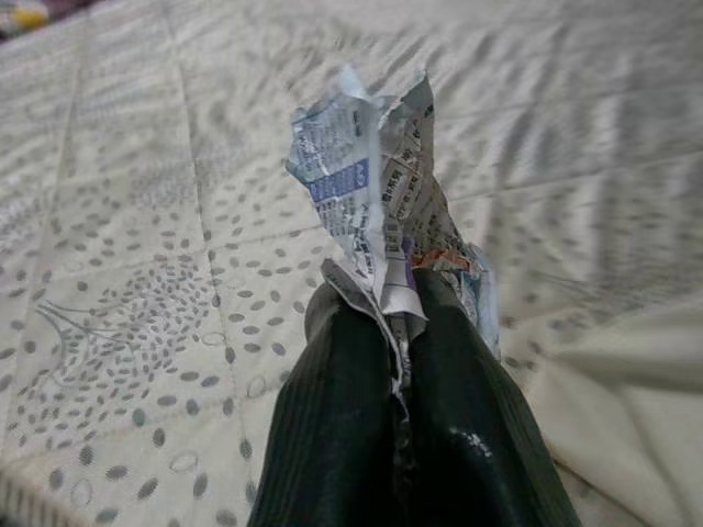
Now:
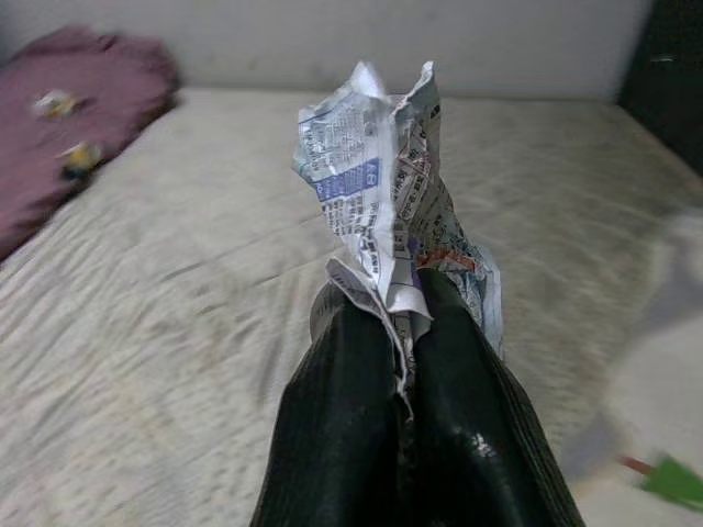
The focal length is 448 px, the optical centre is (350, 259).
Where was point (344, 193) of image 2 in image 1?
moved
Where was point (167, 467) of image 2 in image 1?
[172, 163]
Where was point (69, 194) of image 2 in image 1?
out of view
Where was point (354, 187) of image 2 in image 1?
moved
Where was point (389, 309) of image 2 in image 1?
moved
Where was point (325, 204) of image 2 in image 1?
moved
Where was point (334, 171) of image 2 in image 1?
moved
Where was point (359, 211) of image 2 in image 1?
moved
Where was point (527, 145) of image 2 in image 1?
out of view
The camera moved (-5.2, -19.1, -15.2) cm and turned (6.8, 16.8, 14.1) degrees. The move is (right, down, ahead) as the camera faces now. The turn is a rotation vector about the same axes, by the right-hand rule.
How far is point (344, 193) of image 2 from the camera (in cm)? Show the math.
Match in image 1: it moved, so can't triangulate
Depth ≈ 9.1 cm
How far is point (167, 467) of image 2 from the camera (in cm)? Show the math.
Match in image 1: (172, 163)
Lens distortion: small
With the camera's turn undone = (172, 163) rotated by (-6.8, -16.8, -14.1) degrees = (-17, 276)
Shift in y = 276 − 467 = -191 px
Pixels from centre = 276 − 259 = 17 px
Depth = (focal length × move down − pixels from centre × move ahead) ÷ shift = (448 × (-19.1) − 17 × (-15.2)) ÷ (-191) = (-8556.8 − (-258.4)) ÷ (-191) = -8298.4 ÷ (-191) = 43.4 cm
